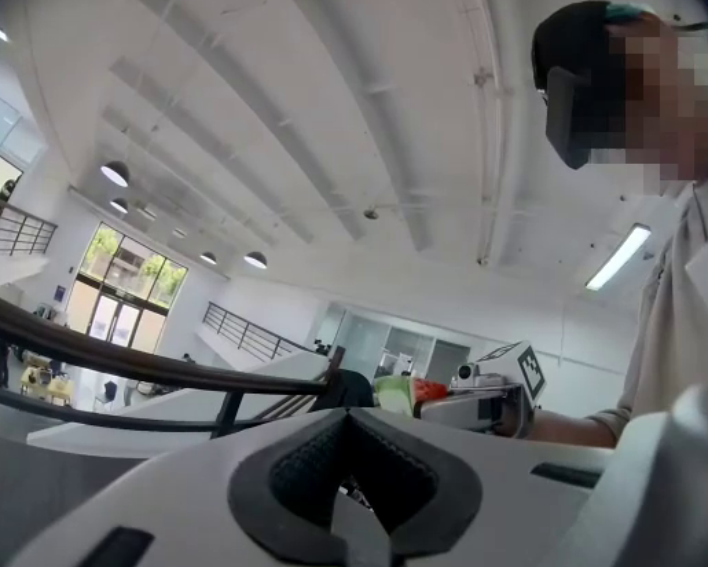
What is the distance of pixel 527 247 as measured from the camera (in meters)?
2.702

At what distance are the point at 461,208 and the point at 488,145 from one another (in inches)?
44.41

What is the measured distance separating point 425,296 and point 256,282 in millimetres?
5072

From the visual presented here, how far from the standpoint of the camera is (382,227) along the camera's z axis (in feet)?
13.473

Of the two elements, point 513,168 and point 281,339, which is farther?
point 281,339

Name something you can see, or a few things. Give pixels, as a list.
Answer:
- wedge [424,392]

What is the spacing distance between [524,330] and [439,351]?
92.84 inches

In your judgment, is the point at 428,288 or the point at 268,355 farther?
the point at 268,355

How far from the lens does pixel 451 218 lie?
3066 mm

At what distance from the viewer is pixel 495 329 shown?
121.31 inches

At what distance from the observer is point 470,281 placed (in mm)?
3602

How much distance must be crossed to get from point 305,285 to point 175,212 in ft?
16.067

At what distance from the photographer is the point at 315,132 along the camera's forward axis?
2703 millimetres

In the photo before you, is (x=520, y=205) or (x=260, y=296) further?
(x=260, y=296)

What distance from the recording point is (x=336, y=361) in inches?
147.87

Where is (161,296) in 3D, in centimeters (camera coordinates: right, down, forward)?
(-704.0, 27.0, 605.2)

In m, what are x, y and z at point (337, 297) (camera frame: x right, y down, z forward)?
(-0.372, 0.323, 4.685)

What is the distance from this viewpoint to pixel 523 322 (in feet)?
9.584
